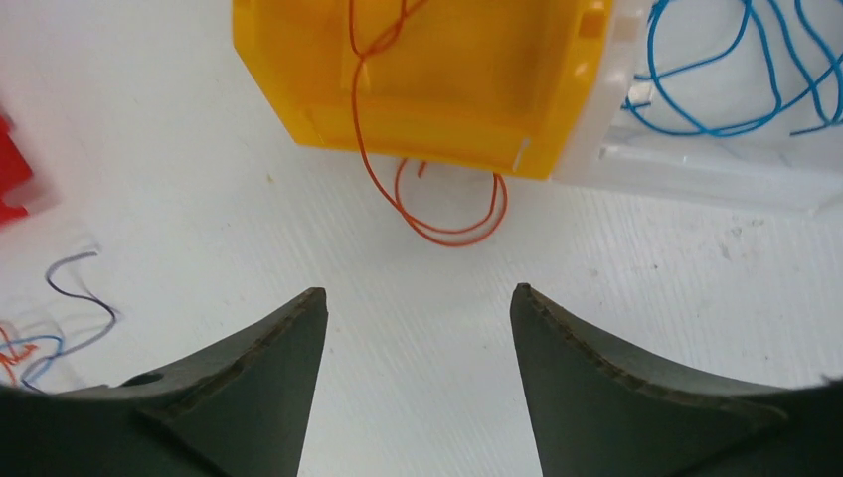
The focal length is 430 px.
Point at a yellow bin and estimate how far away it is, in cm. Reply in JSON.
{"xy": [427, 70], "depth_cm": 21.1}
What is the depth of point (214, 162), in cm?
24.9
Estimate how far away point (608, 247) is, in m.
0.225
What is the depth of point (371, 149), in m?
0.196
